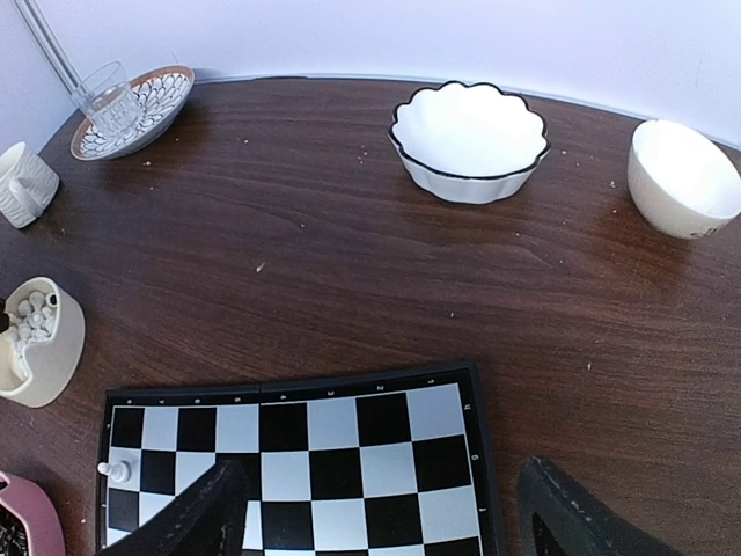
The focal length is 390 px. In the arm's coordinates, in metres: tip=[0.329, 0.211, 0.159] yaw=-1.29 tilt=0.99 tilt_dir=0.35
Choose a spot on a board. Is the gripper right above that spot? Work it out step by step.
Board: at (368, 463)
Going straight down, the gripper lands at: (410, 494)
Error right in the image ≈ -0.024 m
Error up in the image ≈ 0.019 m
Image right, in the arm's axes = (cos(yaw), sin(yaw)) = (cos(-1.29), sin(-1.29)) = (0.277, -0.961)
Image up, in the arm's axes = (-sin(yaw), cos(yaw)) = (0.961, 0.277)
Move = error right · image right + error up · image up = -0.024 · (0.277, -0.961) + 0.019 · (0.961, 0.277) = (0.012, 0.028) m
Target = tip + move = (0.329, 0.211) + (0.012, 0.028) = (0.341, 0.239) m
Distance to move = √(0.012² + 0.028²) = 0.030 m
Lined up (within 0.02 m)? 0.030 ≥ 0.02, so no
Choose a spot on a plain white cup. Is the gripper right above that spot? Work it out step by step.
Plain white cup: at (683, 180)
Going straight down, the gripper lands at: (410, 494)
Error right in the image ≈ 0.282 m
Error up in the image ≈ 0.227 m
Image right, in the arm's axes = (cos(yaw), sin(yaw)) = (cos(-1.29), sin(-1.29)) = (0.277, -0.961)
Image up, in the arm's axes = (-sin(yaw), cos(yaw)) = (0.961, 0.277)
Move = error right · image right + error up · image up = 0.282 · (0.277, -0.961) + 0.227 · (0.961, 0.277) = (0.296, -0.208) m
Target = tip + move = (0.329, 0.211) + (0.296, -0.208) = (0.625, 0.003) m
Distance to move = √(0.296² + (-0.208)²) = 0.362 m
Lined up (within 0.02 m)? 0.362 ≥ 0.02, so no
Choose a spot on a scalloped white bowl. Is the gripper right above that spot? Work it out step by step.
Scalloped white bowl: at (469, 144)
Going straight down, the gripper lands at: (410, 494)
Error right in the image ≈ 0.074 m
Error up in the image ≈ 0.293 m
Image right, in the arm's axes = (cos(yaw), sin(yaw)) = (cos(-1.29), sin(-1.29)) = (0.277, -0.961)
Image up, in the arm's axes = (-sin(yaw), cos(yaw)) = (0.961, 0.277)
Move = error right · image right + error up · image up = 0.074 · (0.277, -0.961) + 0.293 · (0.961, 0.277) = (0.302, 0.010) m
Target = tip + move = (0.329, 0.211) + (0.302, 0.010) = (0.631, 0.221) m
Distance to move = √(0.302² + 0.010²) = 0.302 m
Lined up (within 0.02 m)? 0.302 ≥ 0.02, so no
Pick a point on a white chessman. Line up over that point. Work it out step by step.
White chessman: at (117, 472)
Going straight down, the gripper lands at: (410, 494)
Error right in the image ≈ -0.209 m
Error up in the image ≈ -0.002 m
Image right, in the arm's axes = (cos(yaw), sin(yaw)) = (cos(-1.29), sin(-1.29)) = (0.277, -0.961)
Image up, in the arm's axes = (-sin(yaw), cos(yaw)) = (0.961, 0.277)
Move = error right · image right + error up · image up = -0.209 · (0.277, -0.961) + (-0.002) · (0.961, 0.277) = (-0.060, 0.200) m
Target = tip + move = (0.329, 0.211) + (-0.060, 0.200) = (0.269, 0.411) m
Distance to move = √((-0.060)² + 0.200²) = 0.209 m
Already lined up (within 0.02 m)? 0.209 ≥ 0.02, so no
